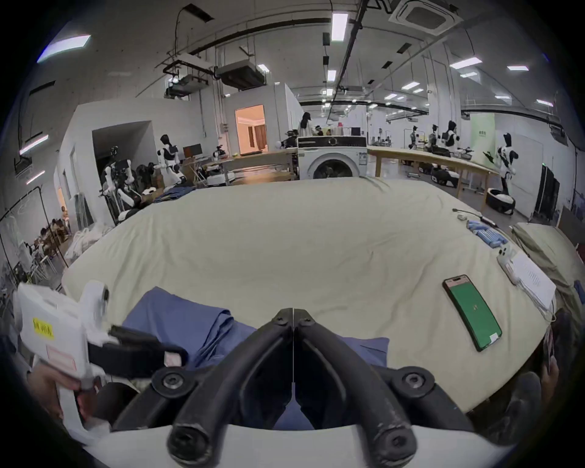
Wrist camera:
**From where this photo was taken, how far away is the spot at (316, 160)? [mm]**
1365

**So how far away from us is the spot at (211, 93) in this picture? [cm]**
427.6

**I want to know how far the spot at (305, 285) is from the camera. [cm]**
30.3

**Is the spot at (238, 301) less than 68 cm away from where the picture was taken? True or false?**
True

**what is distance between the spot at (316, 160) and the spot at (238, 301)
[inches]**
52.9

